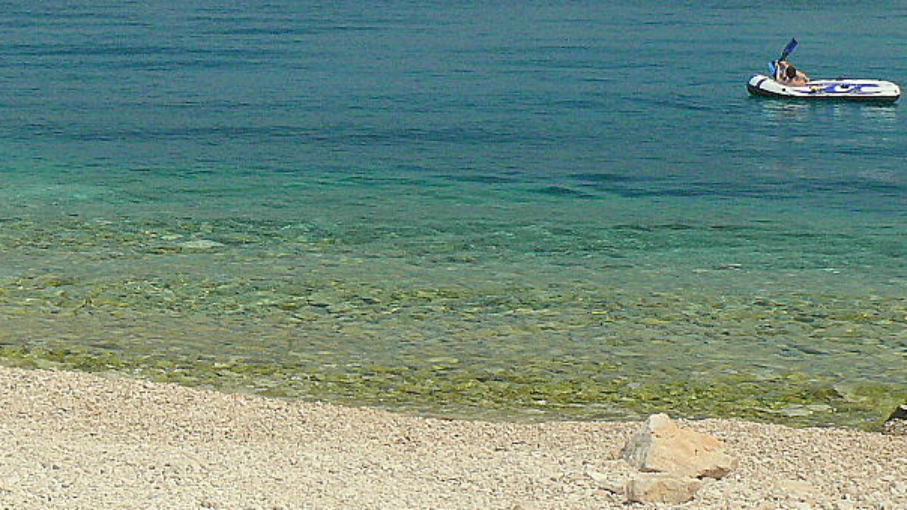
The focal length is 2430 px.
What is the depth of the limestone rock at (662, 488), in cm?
1190.0
